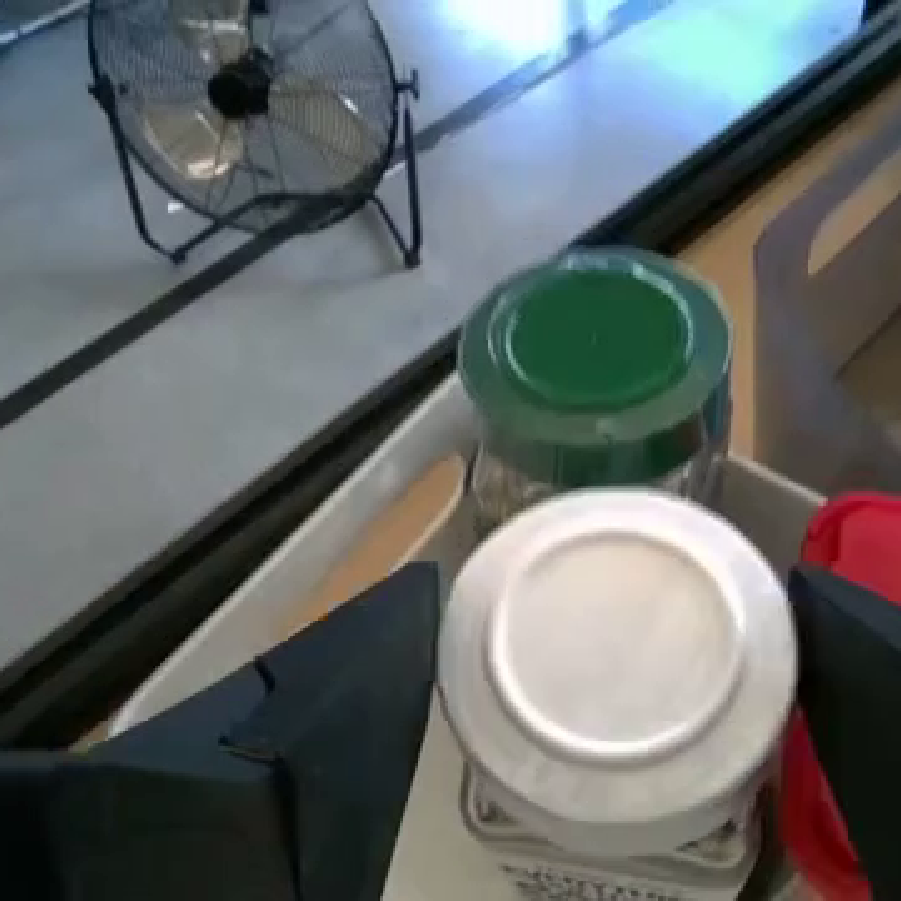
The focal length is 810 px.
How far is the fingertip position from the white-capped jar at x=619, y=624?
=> My estimate: 14 mm.
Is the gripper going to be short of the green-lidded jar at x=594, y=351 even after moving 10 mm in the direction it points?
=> yes
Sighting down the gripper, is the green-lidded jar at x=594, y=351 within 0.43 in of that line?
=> no
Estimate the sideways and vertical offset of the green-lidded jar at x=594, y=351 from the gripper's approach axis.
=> It's 1 mm to the left and 27 mm up in the gripper's frame.
